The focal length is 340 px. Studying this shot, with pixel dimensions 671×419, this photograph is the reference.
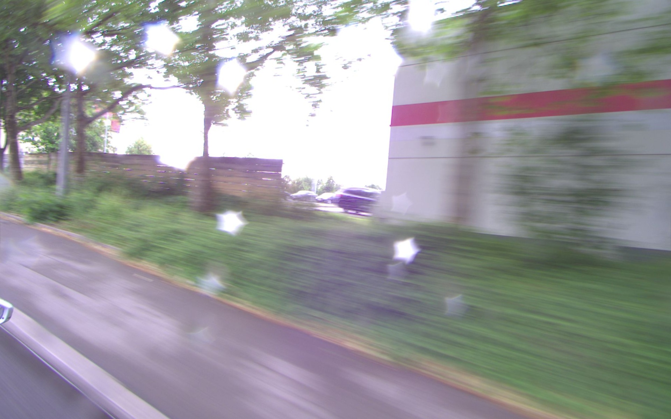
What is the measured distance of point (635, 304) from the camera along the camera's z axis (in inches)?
133

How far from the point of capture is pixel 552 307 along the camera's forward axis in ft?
11.9

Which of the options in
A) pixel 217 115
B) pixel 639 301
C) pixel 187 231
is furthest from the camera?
pixel 187 231

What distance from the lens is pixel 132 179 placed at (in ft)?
48.0

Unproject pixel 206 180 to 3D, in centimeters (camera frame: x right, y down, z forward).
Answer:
(-358, -102, 948)

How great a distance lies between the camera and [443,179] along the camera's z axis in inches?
495

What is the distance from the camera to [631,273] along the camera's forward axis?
4.06m

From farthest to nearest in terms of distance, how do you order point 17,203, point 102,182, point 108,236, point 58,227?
point 102,182 → point 17,203 → point 58,227 → point 108,236

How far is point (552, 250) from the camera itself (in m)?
5.03

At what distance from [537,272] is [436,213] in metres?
7.55

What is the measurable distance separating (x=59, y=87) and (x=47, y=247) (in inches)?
812

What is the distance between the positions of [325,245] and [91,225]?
6.52 metres

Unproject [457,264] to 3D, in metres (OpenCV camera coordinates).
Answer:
(1.65, 0.60, 4.72)

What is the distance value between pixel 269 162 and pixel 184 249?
713 centimetres

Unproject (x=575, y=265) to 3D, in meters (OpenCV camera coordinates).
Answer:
(3.56, 0.67, 5.16)

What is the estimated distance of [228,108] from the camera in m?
4.36

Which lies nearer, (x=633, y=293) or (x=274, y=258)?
(x=633, y=293)

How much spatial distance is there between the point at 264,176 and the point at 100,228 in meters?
5.91

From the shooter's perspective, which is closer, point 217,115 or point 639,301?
point 639,301

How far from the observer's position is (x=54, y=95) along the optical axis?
20700 millimetres

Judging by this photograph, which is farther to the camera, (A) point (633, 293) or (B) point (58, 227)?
(B) point (58, 227)

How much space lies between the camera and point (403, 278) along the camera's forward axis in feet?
13.5

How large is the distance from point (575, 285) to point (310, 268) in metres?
3.49
